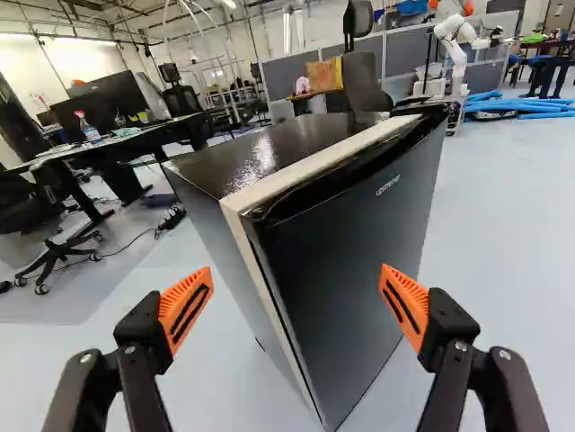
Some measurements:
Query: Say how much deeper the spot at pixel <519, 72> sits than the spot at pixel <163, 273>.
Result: 235.3cm
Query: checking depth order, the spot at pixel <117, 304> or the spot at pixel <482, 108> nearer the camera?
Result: the spot at pixel <117, 304>
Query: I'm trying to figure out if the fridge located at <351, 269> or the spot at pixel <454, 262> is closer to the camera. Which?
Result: the fridge located at <351, 269>
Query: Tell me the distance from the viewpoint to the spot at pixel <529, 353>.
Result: 70.5cm
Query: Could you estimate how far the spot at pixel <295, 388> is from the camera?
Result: 75.6cm
